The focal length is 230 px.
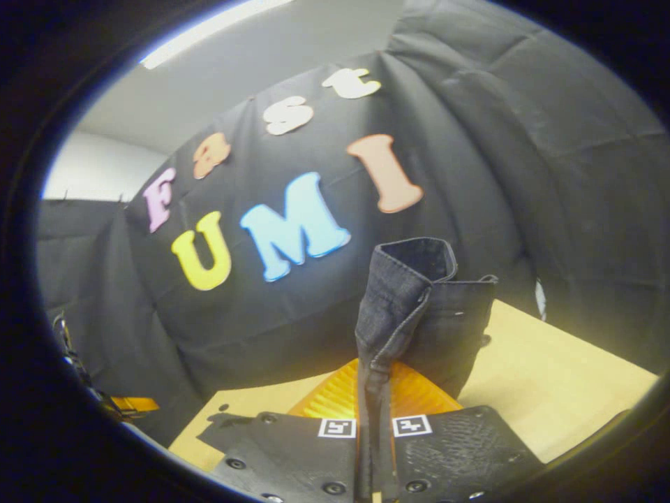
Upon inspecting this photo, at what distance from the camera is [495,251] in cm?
60.4

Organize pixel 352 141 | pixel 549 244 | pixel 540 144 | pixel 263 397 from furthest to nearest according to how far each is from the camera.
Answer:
pixel 352 141, pixel 263 397, pixel 549 244, pixel 540 144

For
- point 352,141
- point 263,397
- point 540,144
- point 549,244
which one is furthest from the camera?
point 352,141

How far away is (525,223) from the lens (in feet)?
1.663

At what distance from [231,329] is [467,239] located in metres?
0.979

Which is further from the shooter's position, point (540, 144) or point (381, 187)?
point (381, 187)

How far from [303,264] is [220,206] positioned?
1.483ft

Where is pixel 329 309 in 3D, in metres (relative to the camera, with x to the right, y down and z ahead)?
(-0.023, 0.217, 0.722)

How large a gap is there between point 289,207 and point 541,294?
96.8 cm

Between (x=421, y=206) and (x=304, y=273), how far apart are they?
0.455 meters

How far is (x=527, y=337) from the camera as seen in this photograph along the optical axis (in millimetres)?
294

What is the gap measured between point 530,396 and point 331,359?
671 millimetres

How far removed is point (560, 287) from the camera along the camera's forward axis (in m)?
0.416

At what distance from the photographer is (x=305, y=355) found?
0.748m

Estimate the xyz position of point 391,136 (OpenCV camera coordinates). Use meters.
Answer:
(0.181, -0.464, 0.676)

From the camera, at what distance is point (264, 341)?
77.9 cm

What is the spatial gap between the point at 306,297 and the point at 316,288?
0.050m

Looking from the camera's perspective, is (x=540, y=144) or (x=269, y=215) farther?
(x=269, y=215)

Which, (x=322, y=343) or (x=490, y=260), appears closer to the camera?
(x=490, y=260)

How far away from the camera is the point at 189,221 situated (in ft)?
2.762

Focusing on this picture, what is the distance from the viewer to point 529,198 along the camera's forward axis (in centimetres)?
44.7

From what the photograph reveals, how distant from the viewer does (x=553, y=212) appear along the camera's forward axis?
37.6cm

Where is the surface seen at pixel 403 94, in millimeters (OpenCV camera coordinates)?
(230, -694, 630)
